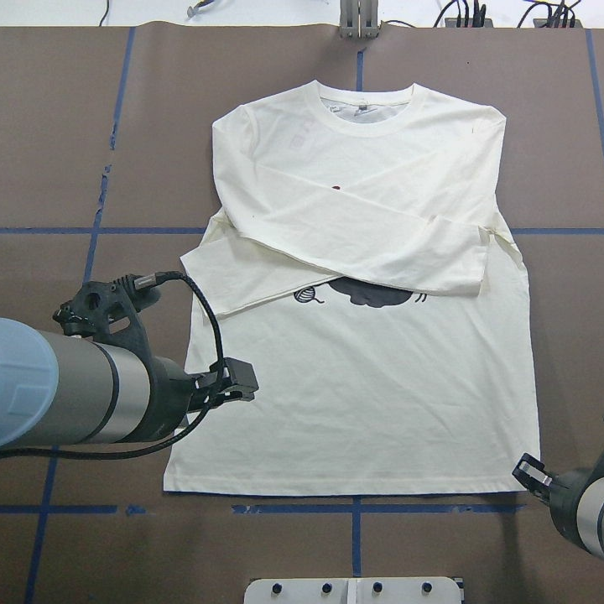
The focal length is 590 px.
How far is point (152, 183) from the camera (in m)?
0.928
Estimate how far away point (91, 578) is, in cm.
72.8
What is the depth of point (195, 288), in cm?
85.6
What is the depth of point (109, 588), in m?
0.719
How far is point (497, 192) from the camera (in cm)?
91.8
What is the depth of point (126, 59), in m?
1.016
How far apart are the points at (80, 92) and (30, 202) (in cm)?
21.3
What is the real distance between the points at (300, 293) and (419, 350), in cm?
19.2
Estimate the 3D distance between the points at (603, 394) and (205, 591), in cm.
58.2
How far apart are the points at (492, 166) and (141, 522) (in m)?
0.717
